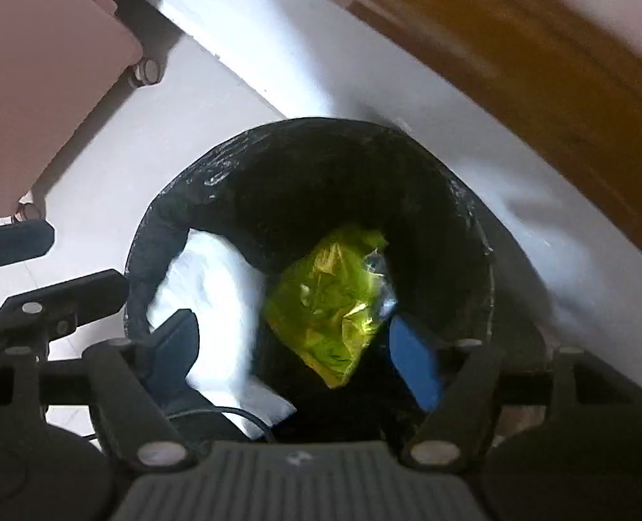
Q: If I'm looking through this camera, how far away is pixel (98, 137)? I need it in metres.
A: 0.858
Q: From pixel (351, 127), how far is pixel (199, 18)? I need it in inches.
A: 15.4
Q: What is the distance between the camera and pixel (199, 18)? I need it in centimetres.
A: 57.3
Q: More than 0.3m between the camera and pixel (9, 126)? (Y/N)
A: Y
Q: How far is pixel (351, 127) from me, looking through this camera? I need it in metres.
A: 0.331
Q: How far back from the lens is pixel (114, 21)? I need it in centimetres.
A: 67.1
